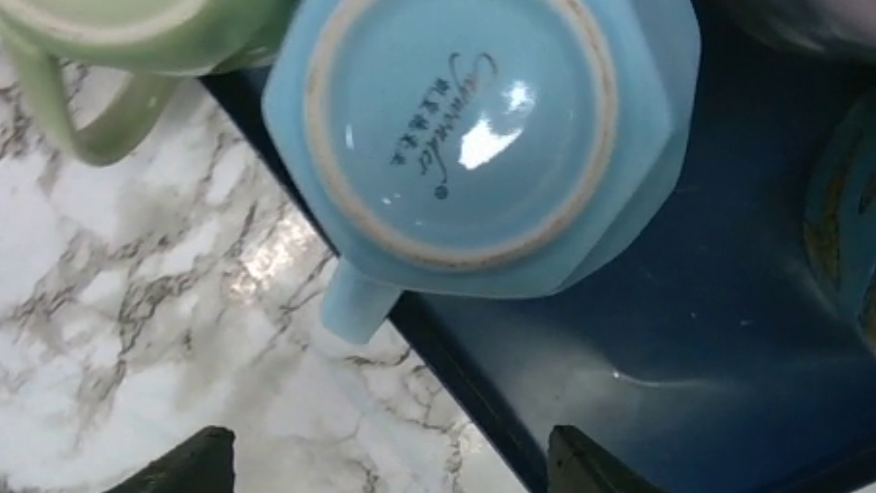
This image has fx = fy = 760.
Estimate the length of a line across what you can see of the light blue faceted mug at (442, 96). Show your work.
Actual span ≈ 7.1 cm
Edge pixels: (275, 140), (698, 30)
Span in pixels = √((698 - 275)² + (140 - 30)²) = 437 px
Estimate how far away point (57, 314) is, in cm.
27.8
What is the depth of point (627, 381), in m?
0.239
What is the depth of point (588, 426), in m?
0.248
